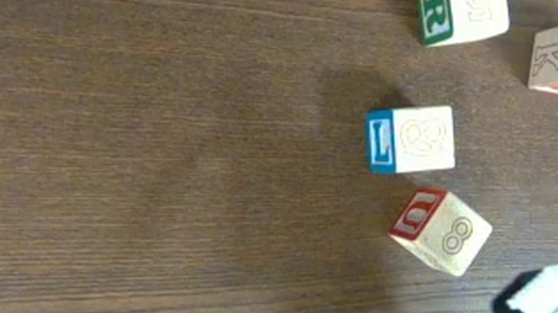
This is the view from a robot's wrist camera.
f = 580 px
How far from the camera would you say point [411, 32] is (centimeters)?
30.7cm
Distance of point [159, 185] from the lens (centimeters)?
27.4cm
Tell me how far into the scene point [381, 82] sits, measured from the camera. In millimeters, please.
303mm
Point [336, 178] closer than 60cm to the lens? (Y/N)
Y
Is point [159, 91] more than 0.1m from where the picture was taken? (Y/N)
Y
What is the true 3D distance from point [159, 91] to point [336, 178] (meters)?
0.099m
